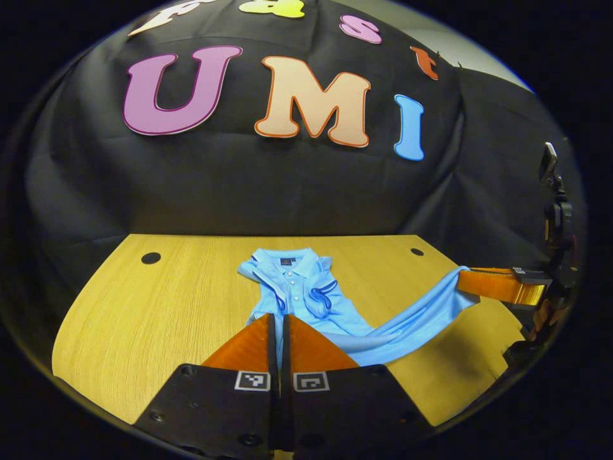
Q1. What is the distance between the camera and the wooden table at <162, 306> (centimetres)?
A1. 27.7

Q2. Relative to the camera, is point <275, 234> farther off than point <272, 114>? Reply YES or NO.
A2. YES

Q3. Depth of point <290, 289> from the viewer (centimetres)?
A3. 37.9

